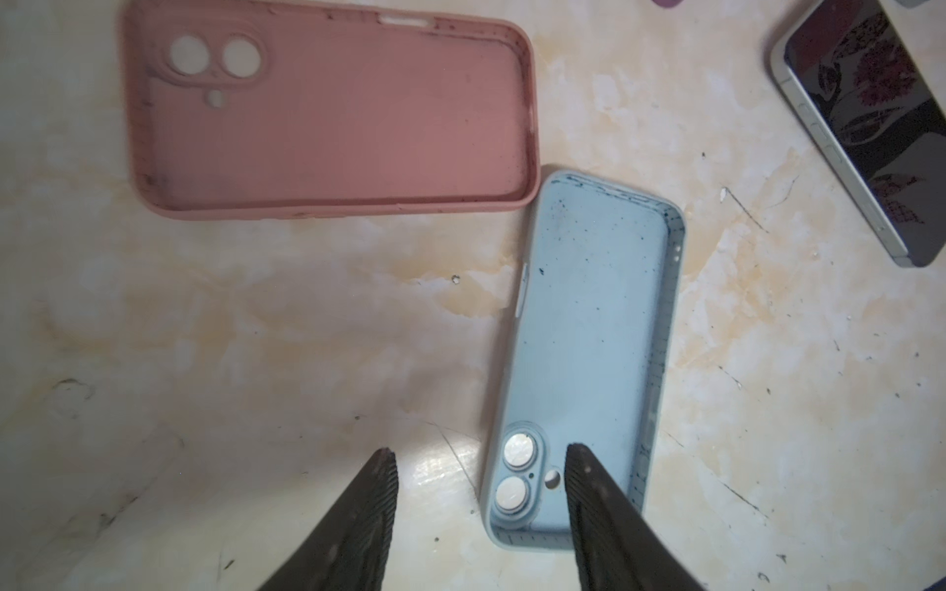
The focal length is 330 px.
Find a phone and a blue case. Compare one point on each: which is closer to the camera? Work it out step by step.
Phone: pixel (845, 72), depth ≈ 17.3 cm
Blue case: pixel (583, 380), depth ≈ 15.2 cm
Depths: 15.2 < 17.3
Closer: blue case
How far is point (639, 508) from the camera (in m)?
0.15
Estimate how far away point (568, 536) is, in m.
0.15
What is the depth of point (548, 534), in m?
0.15
